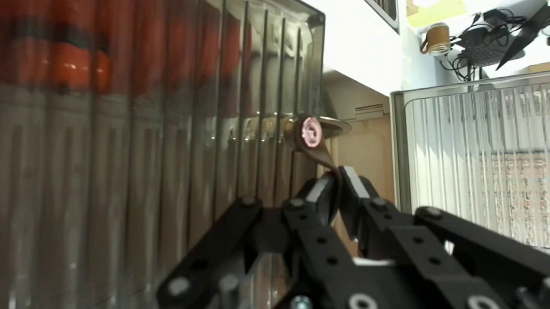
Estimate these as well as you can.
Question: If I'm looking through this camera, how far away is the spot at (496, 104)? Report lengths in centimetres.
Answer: approx. 28.7 cm

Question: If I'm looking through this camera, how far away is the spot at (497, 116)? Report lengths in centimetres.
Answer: approx. 28.6 cm

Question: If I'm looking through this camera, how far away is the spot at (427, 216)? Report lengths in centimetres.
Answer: approx. 11.9 cm

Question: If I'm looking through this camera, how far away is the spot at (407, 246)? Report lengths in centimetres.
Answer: approx. 9.6 cm

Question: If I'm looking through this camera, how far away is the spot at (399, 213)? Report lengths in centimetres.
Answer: approx. 12.3 cm

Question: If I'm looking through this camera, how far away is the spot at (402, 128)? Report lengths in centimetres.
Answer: approx. 32.1 cm

